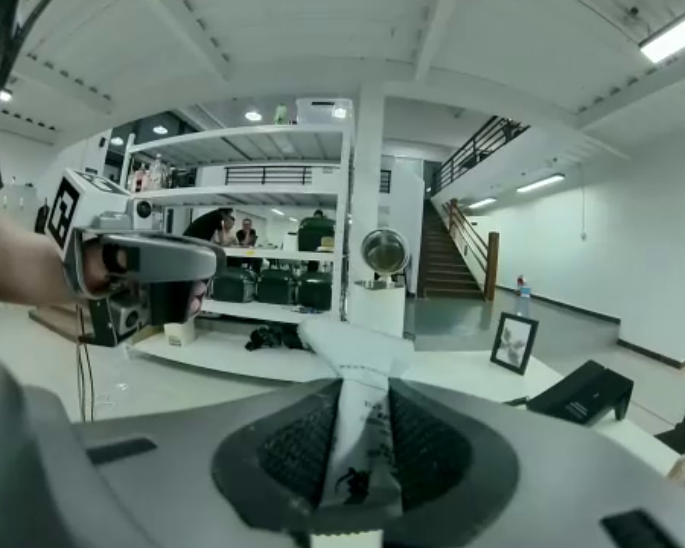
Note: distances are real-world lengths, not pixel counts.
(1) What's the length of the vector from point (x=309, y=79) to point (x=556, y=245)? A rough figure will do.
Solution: ~472 cm
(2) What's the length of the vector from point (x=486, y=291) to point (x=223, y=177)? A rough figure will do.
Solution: ~829 cm
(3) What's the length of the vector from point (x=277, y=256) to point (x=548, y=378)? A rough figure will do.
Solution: ~146 cm
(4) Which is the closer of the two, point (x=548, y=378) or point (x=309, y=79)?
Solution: point (x=548, y=378)
